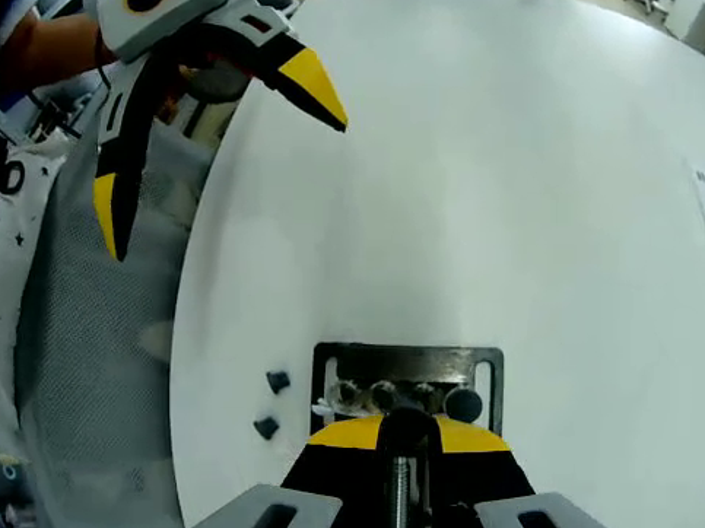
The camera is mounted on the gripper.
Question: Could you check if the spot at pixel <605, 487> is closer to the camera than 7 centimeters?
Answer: No.

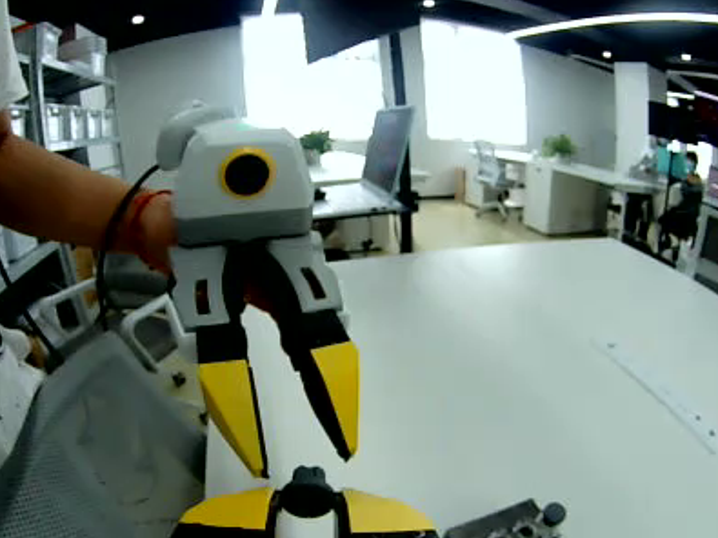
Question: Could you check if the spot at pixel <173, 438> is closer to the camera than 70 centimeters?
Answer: Yes.

